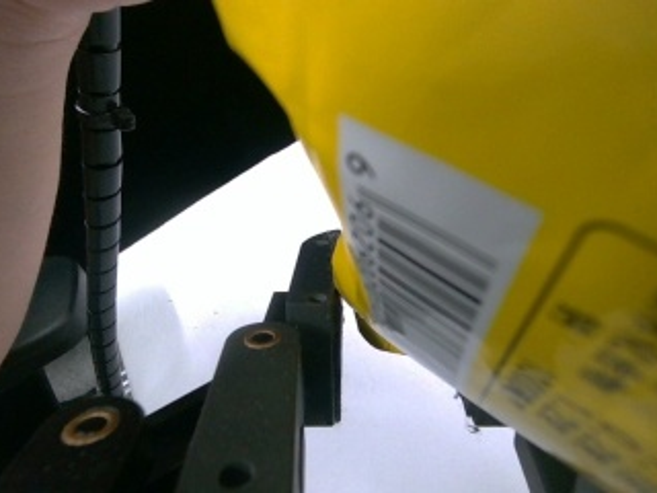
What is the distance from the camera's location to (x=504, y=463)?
177 mm

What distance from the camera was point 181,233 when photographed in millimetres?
385

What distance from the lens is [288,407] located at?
0.062 meters

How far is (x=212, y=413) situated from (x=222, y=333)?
23.3 centimetres

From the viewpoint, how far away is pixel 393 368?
225mm

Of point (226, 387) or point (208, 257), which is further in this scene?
point (208, 257)

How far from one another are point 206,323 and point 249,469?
256mm

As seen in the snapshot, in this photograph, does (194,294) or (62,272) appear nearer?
(62,272)

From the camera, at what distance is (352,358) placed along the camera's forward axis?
23.8 cm

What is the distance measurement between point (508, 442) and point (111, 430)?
0.556ft

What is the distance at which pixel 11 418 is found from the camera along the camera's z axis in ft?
0.955

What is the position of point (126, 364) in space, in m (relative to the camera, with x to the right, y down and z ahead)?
(-0.133, 0.078, 0.301)

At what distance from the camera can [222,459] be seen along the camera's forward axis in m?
0.054

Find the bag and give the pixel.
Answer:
(555, 185)

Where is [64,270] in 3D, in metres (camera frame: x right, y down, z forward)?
(-0.167, 0.015, 0.290)

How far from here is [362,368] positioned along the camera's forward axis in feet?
0.761

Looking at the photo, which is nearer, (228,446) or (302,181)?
(228,446)

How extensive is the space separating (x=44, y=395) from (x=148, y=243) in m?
0.138
